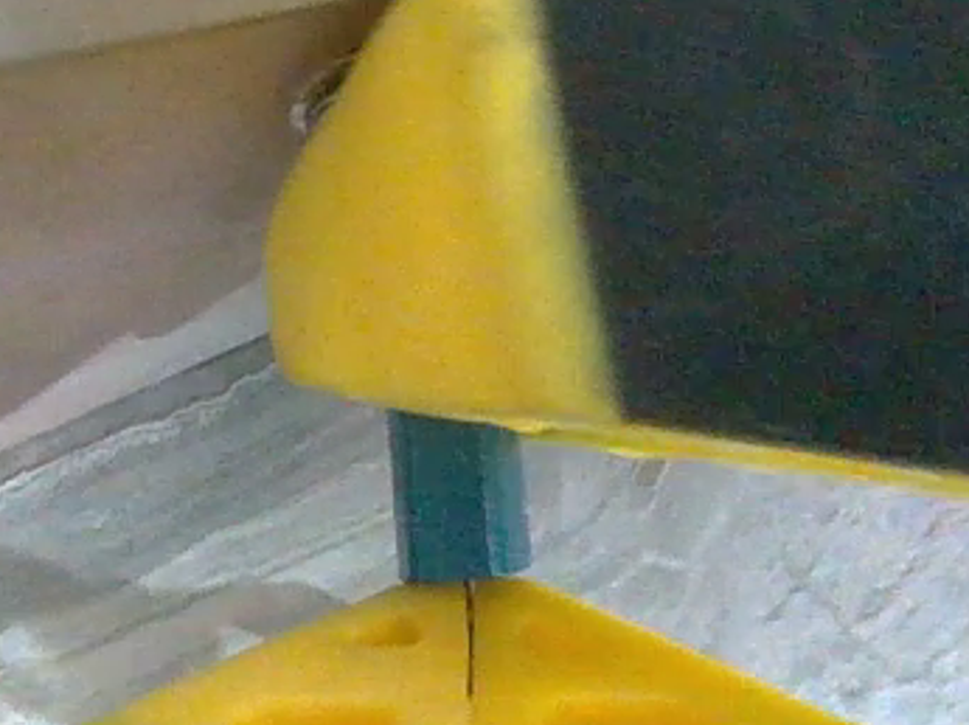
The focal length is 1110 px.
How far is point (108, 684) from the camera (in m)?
0.11
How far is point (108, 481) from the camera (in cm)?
12.6
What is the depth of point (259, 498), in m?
0.13
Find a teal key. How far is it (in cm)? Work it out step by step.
Location: (462, 498)
Edges: (393, 499), (524, 490)
Size in pixels = sqrt((524 - 393)^2 + (499 - 490)^2) = 131 px
True size ≈ 1.1 cm
Depth = focal length * true size / size in pixels = 1110 * 1.1 / 131 = 9.3 cm
